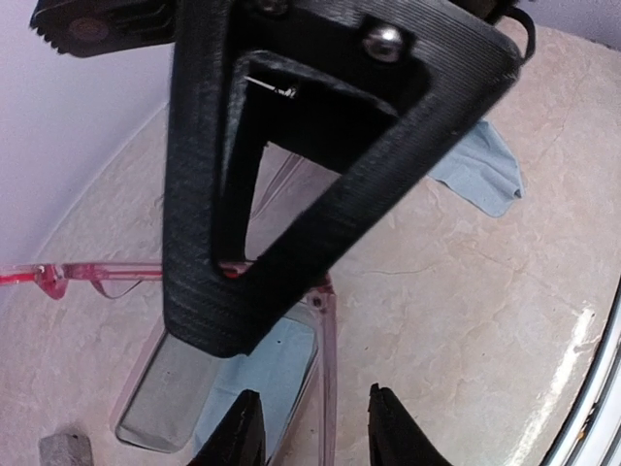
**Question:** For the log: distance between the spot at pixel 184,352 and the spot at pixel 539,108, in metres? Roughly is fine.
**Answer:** 0.43 meters.

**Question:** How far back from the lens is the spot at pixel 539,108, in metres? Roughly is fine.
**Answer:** 0.31 meters.

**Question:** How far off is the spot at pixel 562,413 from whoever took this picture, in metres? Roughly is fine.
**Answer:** 0.17 meters.

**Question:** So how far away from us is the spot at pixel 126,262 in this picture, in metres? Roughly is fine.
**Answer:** 0.39 meters.

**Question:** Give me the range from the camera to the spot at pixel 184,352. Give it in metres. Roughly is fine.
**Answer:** 0.24 meters.

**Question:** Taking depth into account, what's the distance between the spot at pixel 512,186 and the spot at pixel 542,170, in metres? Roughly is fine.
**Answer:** 0.05 meters.

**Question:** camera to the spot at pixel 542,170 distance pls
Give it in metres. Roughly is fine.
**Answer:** 0.27 meters.

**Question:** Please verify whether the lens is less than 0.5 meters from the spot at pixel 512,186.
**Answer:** Yes.

